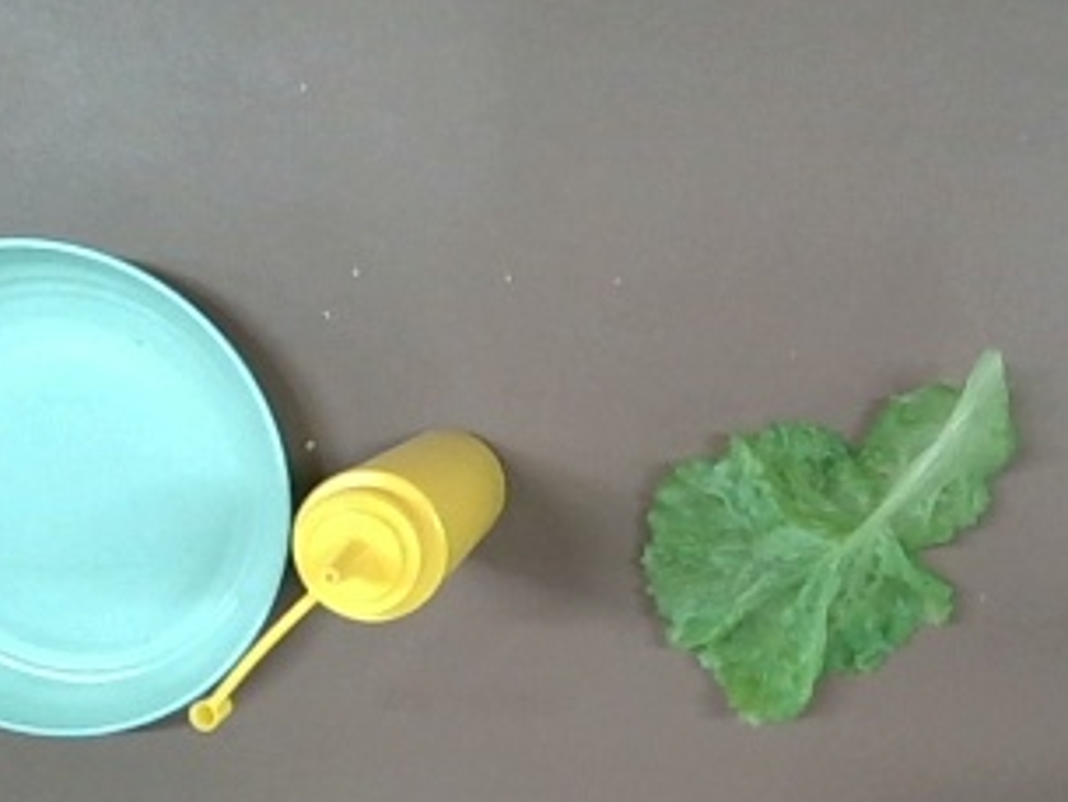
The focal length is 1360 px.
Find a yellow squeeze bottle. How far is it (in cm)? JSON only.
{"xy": [379, 537], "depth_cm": 40.3}
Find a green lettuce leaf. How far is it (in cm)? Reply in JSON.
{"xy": [782, 565], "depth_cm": 54.0}
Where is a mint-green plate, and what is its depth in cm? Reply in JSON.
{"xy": [36, 450], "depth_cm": 54.9}
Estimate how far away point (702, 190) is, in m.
0.527
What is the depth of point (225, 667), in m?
0.542
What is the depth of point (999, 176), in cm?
52.4
